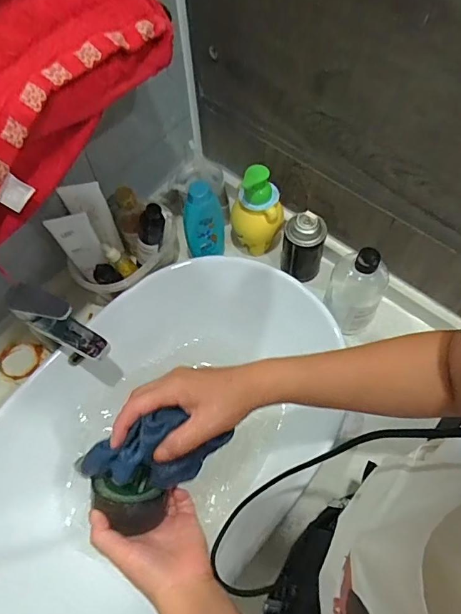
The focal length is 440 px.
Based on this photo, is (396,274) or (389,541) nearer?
(389,541)

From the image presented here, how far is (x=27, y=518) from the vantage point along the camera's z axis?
0.593 metres

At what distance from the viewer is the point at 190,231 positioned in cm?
70.0

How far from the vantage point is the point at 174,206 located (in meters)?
0.844

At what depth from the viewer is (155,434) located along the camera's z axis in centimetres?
37.6

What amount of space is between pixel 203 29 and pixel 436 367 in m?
0.537

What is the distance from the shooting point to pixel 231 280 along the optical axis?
0.689 m

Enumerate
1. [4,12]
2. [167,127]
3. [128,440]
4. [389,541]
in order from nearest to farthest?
[389,541], [128,440], [4,12], [167,127]

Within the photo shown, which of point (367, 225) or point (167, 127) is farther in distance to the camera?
point (167, 127)

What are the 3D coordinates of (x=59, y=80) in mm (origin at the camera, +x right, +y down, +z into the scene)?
(-155, -204, 418)

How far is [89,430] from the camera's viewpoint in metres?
0.679

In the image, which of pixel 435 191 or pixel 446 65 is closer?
pixel 446 65

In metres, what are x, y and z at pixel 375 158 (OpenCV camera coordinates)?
(0.185, -0.187, 0.577)

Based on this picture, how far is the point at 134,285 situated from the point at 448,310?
1.577 ft

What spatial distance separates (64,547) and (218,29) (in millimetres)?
730

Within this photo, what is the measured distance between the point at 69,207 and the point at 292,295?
0.356m

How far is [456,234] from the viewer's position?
0.567 metres

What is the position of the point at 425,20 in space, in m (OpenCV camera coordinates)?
(0.185, -0.270, 0.439)

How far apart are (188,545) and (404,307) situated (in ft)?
1.631

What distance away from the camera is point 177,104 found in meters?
0.745

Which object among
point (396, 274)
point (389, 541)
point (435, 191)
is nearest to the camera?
point (389, 541)

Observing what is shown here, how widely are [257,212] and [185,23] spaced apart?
27.2cm

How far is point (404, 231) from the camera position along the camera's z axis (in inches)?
24.55
